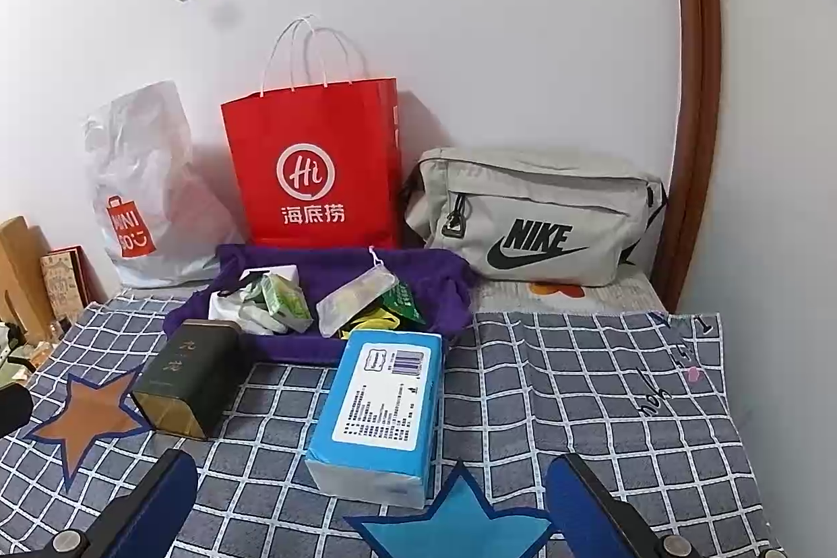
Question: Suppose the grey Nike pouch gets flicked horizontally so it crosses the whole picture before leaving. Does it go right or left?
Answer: Left.

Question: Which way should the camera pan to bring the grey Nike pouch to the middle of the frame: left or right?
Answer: Right.

